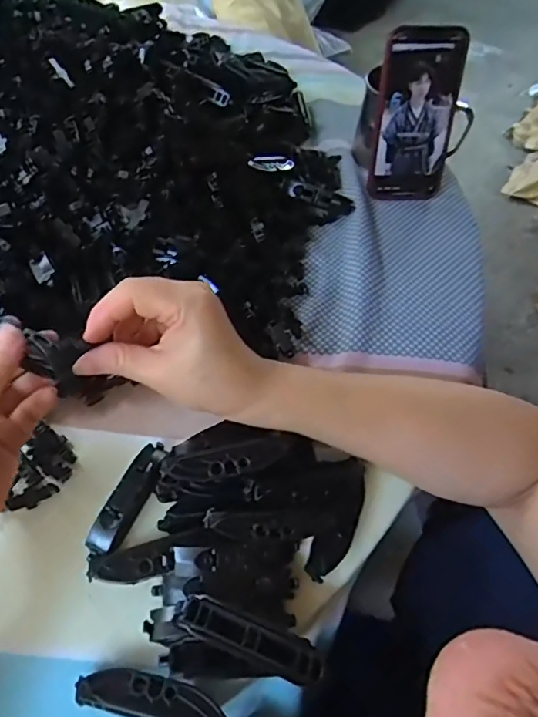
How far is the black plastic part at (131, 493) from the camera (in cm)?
33.3
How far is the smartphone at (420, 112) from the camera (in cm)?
51.8
